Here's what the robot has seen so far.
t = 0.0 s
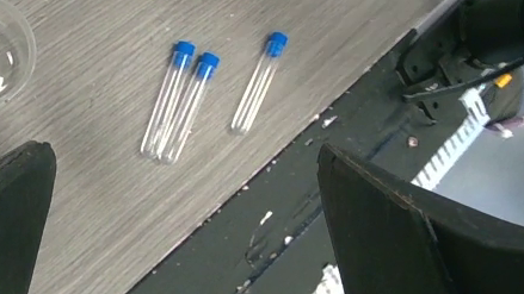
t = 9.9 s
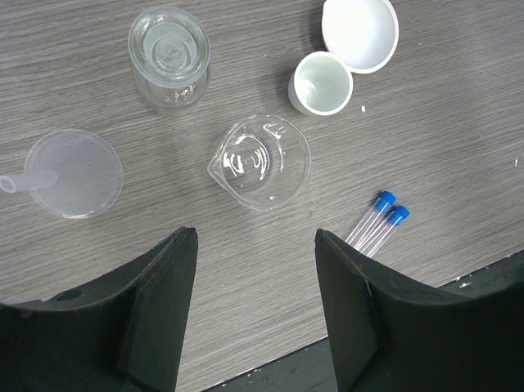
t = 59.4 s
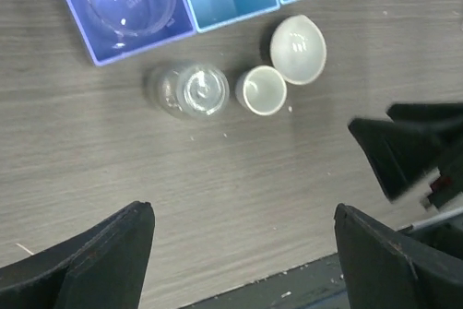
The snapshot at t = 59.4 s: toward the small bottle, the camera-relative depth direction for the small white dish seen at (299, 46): closer
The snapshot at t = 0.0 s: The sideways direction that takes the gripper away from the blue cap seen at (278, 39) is left.
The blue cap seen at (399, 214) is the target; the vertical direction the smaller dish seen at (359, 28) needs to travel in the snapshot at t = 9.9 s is down.
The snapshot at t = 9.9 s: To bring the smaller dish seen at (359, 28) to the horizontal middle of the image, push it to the left.
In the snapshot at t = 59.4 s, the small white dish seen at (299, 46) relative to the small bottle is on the right.
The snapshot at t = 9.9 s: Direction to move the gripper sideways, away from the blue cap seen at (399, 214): left.
